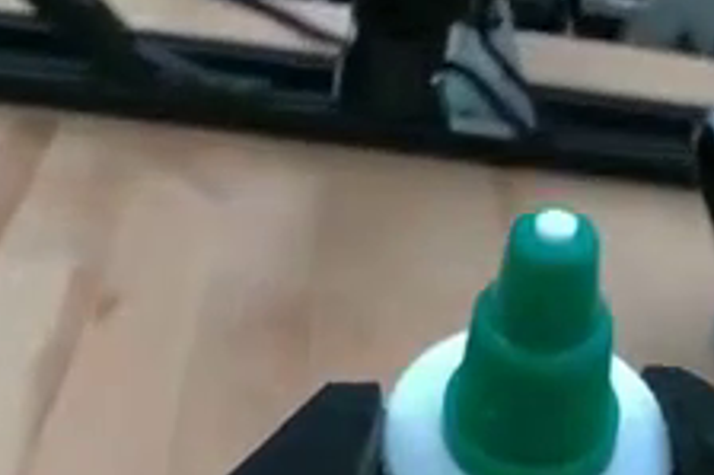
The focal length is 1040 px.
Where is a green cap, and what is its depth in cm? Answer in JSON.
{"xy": [530, 416], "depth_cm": 8.1}
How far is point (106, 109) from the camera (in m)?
0.553
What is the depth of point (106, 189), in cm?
50.5
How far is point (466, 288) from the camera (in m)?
0.489
